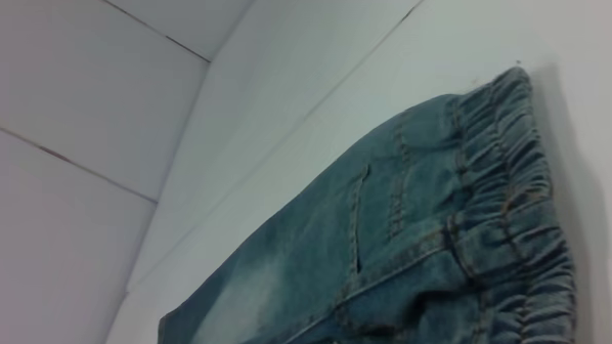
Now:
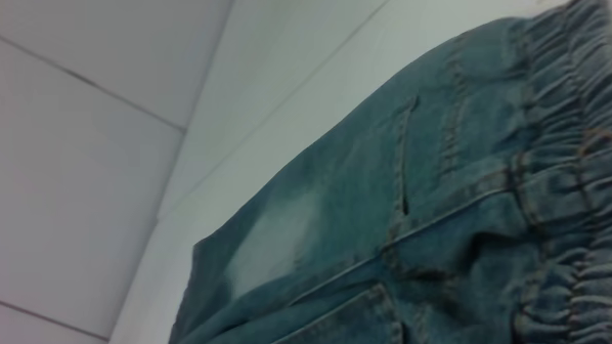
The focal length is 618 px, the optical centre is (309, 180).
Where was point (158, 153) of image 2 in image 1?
[127, 228]
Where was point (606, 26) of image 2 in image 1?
[525, 99]
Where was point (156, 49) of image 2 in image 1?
[127, 128]
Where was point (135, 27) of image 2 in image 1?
[107, 107]
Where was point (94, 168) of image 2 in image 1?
[62, 245]
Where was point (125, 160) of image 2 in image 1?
[93, 236]
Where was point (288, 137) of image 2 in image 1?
[253, 209]
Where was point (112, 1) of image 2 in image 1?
[84, 83]
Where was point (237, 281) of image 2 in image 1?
out of view
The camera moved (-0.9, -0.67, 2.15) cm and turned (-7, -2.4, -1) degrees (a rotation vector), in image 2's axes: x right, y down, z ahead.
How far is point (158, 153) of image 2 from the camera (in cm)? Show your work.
In image 1: (127, 228)
Lens distortion: small
With the camera's turn undone = (127, 228) rotated by (7, 2.4, 1) degrees = (155, 149)
Shift in y = 149 − 153 = -4 px, too small to triangulate
Depth ≈ 104.2 cm
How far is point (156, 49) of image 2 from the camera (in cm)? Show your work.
In image 1: (127, 128)
Lens distortion: small
With the camera's turn undone = (127, 128) rotated by (7, 2.4, 1) degrees = (153, 49)
Shift in x = 153 − 156 = -3 px, too small to triangulate
Depth ≈ 110.4 cm
